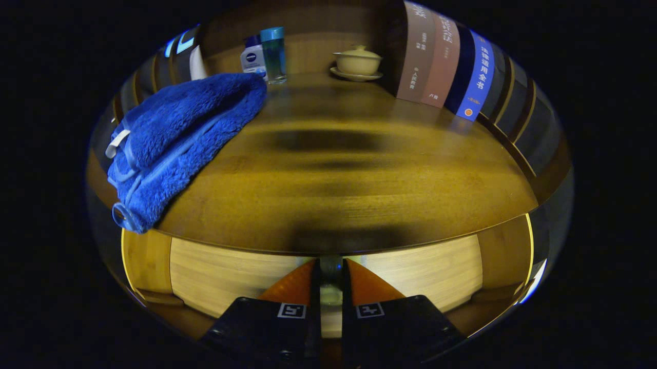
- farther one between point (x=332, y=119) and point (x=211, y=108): Point (x=332, y=119).
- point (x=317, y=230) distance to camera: 0.078 m.
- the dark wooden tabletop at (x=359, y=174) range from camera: 0.098 m.
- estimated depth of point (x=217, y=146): 0.105 m.
